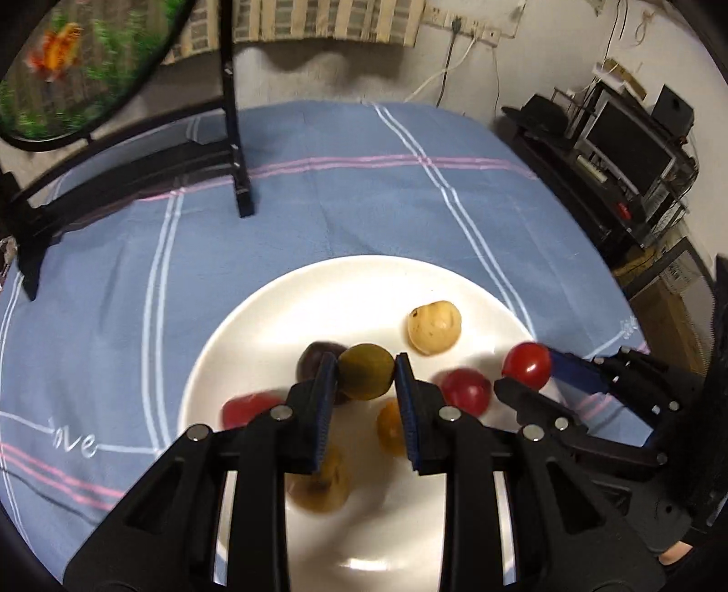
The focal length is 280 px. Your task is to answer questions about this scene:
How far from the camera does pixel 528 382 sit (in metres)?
0.133

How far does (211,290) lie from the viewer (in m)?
0.212

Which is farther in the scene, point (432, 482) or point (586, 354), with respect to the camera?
point (586, 354)

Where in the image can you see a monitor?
[628, 150]

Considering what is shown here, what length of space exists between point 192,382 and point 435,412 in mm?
139

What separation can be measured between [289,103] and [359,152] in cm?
20.5

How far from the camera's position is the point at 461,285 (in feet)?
0.679

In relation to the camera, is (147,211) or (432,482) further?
(147,211)

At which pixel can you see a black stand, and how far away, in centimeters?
(237, 137), 24.3 centimeters

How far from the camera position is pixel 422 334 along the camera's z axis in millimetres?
183

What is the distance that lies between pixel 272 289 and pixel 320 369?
0.306 feet

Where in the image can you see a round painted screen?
(68,59)

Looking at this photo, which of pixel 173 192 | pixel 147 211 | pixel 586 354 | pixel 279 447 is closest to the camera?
pixel 279 447

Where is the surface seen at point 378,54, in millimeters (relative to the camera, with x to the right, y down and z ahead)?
(48, -773, 683)

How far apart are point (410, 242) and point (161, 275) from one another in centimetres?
23.6

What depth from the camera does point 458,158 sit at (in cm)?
34.4

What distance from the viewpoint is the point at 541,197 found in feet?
1.124

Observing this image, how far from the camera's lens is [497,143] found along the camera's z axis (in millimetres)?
417

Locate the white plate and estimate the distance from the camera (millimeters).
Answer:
(355, 283), 204 millimeters

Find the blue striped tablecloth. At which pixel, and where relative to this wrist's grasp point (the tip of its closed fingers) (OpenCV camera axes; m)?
(319, 191), offset (-0.047, -0.137, 0.151)

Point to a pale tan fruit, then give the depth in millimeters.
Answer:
(435, 328), 181 millimeters

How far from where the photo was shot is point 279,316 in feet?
0.603

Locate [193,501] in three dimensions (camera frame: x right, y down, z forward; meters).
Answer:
(-0.038, 0.047, 0.040)
